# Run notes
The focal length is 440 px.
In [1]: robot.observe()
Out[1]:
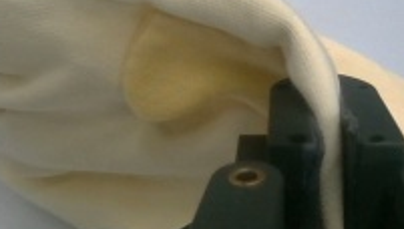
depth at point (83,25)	0.120 m.
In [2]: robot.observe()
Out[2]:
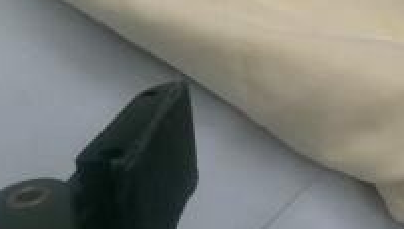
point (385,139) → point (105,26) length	0.135 m.
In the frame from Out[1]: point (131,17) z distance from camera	0.119 m.
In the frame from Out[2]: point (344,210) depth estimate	0.169 m.
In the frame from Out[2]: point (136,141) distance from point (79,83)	0.120 m.
